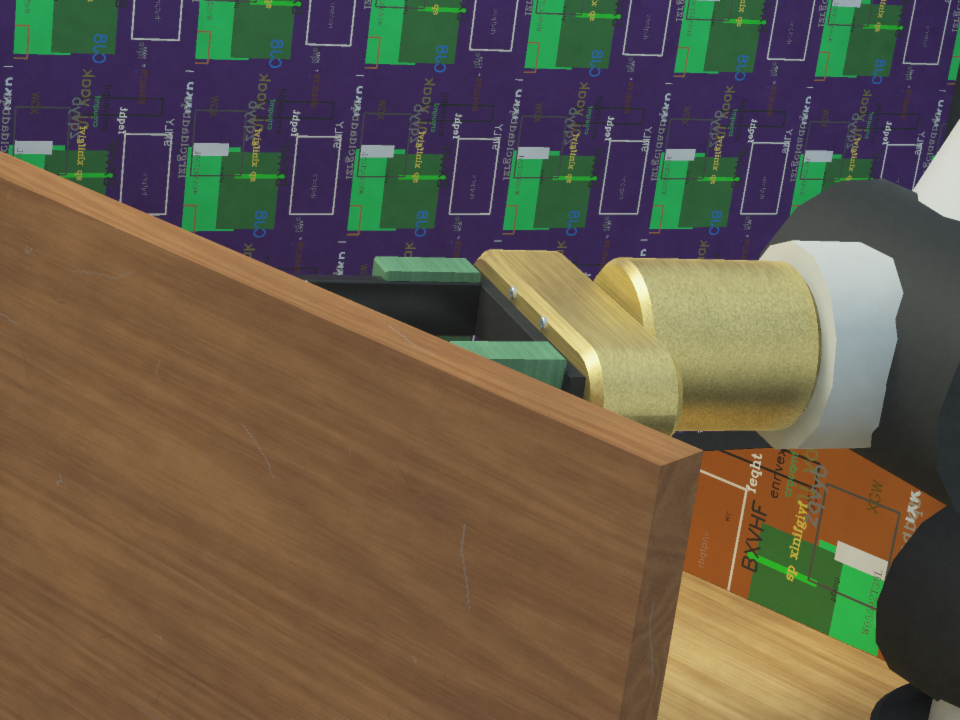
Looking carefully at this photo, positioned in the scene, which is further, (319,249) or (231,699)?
(319,249)

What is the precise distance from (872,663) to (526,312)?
0.539m

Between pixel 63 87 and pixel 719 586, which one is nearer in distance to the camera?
pixel 63 87

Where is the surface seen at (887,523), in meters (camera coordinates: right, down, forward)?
(0.238, 0.095, 1.275)

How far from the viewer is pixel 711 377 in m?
0.833

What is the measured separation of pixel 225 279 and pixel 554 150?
1.289 feet

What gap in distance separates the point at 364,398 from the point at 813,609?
27.75 inches

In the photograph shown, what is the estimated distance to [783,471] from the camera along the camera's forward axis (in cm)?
131.5

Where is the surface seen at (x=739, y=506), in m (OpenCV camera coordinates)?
(0.159, 0.090, 1.341)

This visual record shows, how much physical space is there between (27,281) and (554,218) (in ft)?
1.214

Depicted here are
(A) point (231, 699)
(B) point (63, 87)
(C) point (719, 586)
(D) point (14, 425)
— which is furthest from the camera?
(C) point (719, 586)

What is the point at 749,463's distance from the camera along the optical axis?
133.0 centimetres

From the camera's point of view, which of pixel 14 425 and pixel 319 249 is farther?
pixel 319 249

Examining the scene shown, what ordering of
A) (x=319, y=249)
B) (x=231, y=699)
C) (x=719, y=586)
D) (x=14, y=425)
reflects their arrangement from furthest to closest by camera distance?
1. (x=719, y=586)
2. (x=319, y=249)
3. (x=14, y=425)
4. (x=231, y=699)

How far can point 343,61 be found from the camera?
1.010 metres

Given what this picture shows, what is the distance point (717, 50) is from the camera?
42.72 inches

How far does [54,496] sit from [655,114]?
0.419 metres

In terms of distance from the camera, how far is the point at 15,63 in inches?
37.44

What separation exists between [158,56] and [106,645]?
30.6 cm

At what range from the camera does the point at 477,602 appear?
655 mm

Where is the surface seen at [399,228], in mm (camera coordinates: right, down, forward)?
(-39, -63, 1053)

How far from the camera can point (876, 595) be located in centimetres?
128.9

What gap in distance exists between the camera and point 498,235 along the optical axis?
1076mm
